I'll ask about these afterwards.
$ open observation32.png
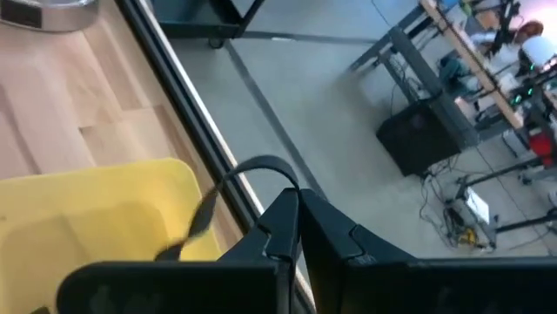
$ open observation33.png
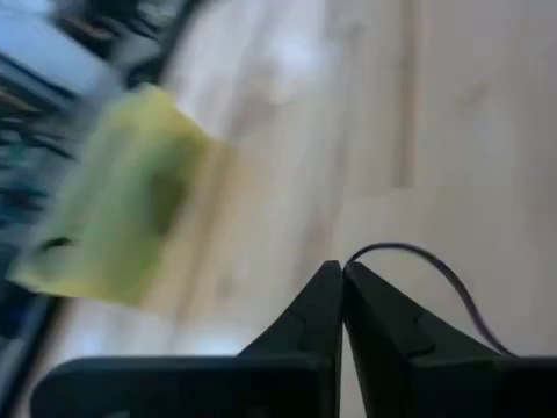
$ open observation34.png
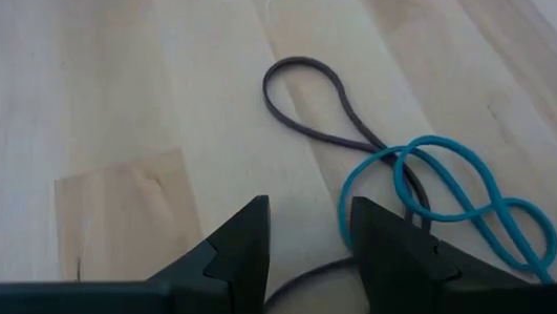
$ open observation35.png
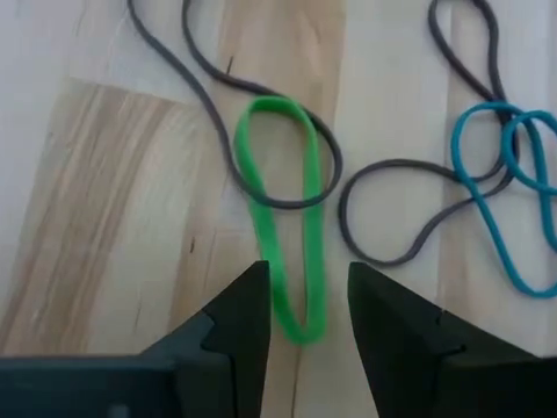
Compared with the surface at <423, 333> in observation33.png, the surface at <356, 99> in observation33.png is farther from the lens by 0.6 ft.
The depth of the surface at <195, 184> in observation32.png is 0.7 ft.
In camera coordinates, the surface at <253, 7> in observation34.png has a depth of 0.5 ft.
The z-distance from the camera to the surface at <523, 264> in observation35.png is 0.5 ft.
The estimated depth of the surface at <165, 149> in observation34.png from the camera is 0.4 ft.
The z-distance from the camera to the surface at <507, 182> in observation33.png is 0.5 ft.
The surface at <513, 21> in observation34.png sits 0.5 ft from the camera.
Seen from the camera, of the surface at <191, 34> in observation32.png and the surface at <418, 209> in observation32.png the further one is the surface at <418, 209> in observation32.png.
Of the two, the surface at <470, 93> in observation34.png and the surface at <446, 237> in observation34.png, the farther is the surface at <470, 93> in observation34.png.
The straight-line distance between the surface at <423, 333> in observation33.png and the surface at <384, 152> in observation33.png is 0.5 ft.
